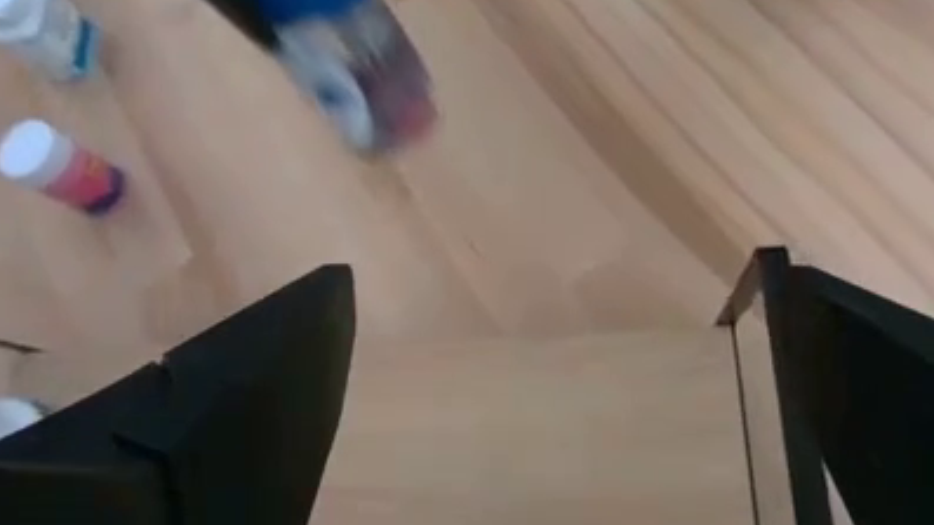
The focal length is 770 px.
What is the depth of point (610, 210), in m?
0.47
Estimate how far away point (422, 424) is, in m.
0.39
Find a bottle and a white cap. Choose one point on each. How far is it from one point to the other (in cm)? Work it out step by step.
Bottle: at (34, 24), depth ≈ 52.3 cm
White cap: at (34, 149), depth ≈ 45.9 cm
Difference in the image plane ≈ 9.6 cm
Depth difference = 52.3 - 45.9 = 6.4 cm
Total distance = √(difference in the image plane² + depth difference²) = √(9.6² + 6.4²) = 11.5 cm
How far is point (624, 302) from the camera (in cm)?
44.3
